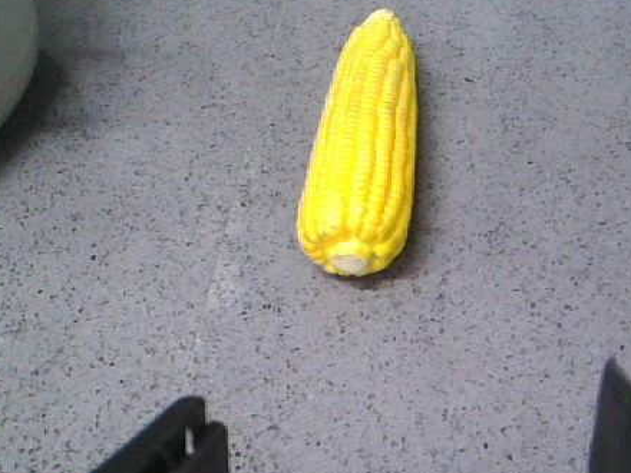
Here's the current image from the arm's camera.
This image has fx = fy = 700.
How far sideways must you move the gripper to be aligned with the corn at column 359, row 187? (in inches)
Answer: Close to 0.7 inches left.
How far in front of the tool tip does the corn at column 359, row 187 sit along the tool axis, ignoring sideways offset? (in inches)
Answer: 7.8 inches from the fingertips.
